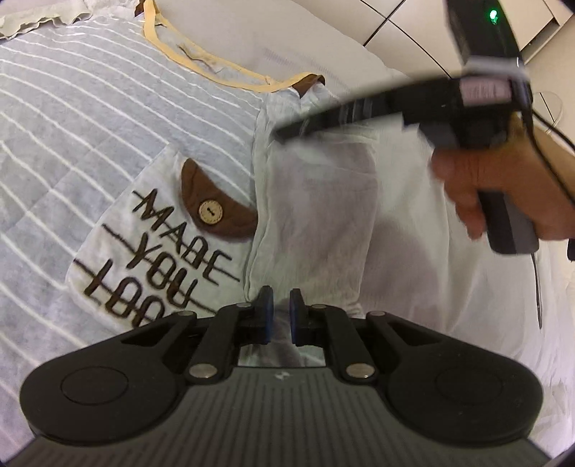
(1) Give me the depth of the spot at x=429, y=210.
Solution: 27.0 centimeters
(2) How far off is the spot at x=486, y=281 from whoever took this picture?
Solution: 25.0 centimeters
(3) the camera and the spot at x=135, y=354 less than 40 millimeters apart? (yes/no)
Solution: no
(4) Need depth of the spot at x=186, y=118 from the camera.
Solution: 17.6 centimeters
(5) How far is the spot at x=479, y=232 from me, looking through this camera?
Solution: 14.1 centimeters
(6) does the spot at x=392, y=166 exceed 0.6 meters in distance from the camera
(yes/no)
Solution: no
